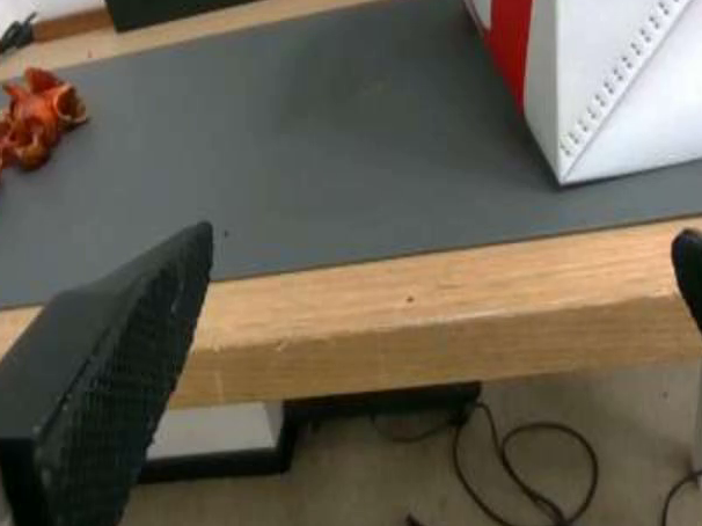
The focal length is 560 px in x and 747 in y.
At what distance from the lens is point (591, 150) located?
0.224 m

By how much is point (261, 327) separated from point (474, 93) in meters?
0.187

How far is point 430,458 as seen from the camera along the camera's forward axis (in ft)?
3.760

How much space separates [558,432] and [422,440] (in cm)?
27.7

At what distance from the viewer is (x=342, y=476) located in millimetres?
1161

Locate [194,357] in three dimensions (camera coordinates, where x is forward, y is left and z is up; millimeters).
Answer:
(221, 59, -27)

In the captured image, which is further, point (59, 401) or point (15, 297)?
point (15, 297)

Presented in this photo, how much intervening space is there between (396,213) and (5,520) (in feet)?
0.648

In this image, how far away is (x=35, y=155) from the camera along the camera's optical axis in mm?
408

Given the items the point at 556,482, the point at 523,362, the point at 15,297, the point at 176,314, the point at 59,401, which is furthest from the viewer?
the point at 556,482

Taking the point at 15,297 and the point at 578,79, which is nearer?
the point at 578,79

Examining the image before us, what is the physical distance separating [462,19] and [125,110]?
11.34 inches

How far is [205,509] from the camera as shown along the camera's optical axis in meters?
1.186

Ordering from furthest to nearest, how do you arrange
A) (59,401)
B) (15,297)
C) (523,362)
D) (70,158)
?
(70,158)
(15,297)
(523,362)
(59,401)

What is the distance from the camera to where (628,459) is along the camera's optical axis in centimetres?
104.7

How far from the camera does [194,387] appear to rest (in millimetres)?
226

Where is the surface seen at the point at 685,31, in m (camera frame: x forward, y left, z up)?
(0.206, -0.130, 0.067)

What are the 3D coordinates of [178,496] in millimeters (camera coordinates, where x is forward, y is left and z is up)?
(1225, 354, -363)

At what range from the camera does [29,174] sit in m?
0.410

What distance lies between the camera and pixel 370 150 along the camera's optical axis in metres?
0.314

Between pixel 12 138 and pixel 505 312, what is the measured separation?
0.391m
